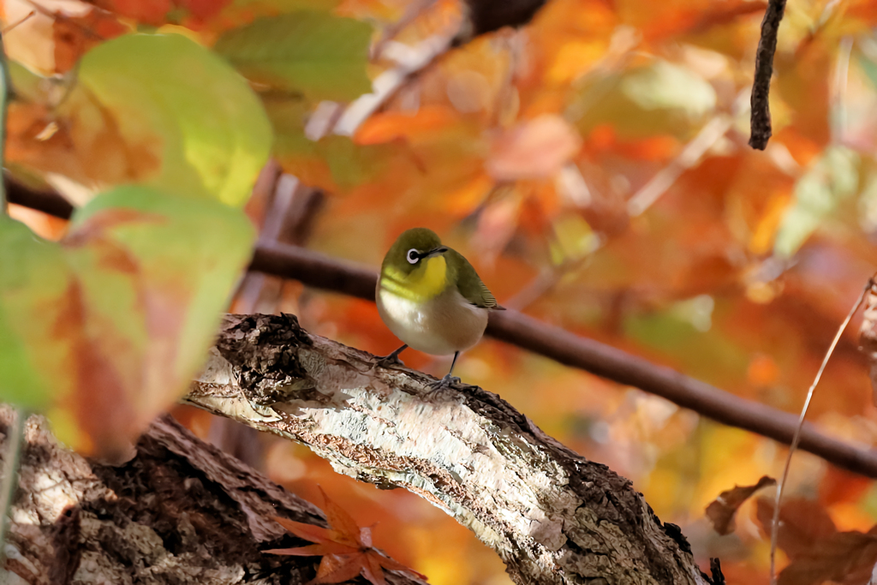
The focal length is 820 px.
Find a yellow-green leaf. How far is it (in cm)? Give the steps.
Pixel: (303, 54)
Endpoints: (216, 44), (366, 62)
Apparent size = √((366 - 216)² + (62 - 44)²) = 151 px
Real size ≈ 6.4 cm
Distance = focal length × real size / apparent size = 820 × 6.4 / 151 = 34.8 cm
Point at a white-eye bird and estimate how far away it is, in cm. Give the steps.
Pixel: (432, 297)
Endpoints: (402, 234), (457, 379)
Apparent size = √((457 - 402)² + (379 - 234)²) = 155 px
Real size ≈ 8.8 cm
Distance = focal length × real size / apparent size = 820 × 8.8 / 155 = 46.6 cm
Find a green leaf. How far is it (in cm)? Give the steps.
Pixel: (175, 115)
Endpoints: (84, 57), (258, 170)
Apparent size = √((258 - 84)² + (170 - 57)²) = 207 px
Real size ≈ 6.0 cm
Distance = focal length × real size / apparent size = 820 × 6.0 / 207 = 23.8 cm
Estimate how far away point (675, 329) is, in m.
0.686
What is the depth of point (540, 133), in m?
0.589
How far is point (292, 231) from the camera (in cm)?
62.5
